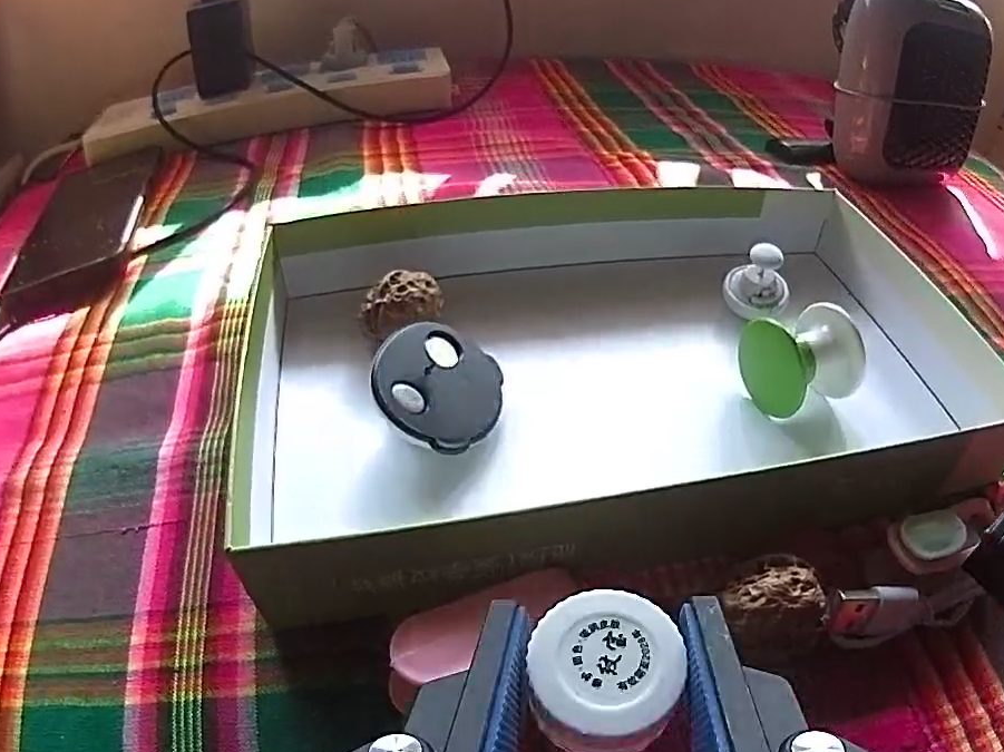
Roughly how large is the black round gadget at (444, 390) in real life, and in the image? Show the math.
Physical size ≈ 4.1 cm
Opposite edges: (376, 352), (497, 419)
Size in the image = √((497 - 376)² + (419 - 352)²) = 138 px
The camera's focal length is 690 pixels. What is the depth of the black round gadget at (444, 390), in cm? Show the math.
Distance = focal length · physical size / size in the image = 690 · 4.1 / 138 = 20.5 cm
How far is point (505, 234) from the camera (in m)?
0.256
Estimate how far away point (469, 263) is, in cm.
26.0
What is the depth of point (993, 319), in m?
0.296
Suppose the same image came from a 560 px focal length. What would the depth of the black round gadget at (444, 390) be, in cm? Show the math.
Distance = focal length · physical size / size in the image = 560 · 4.1 / 138 = 16.6 cm
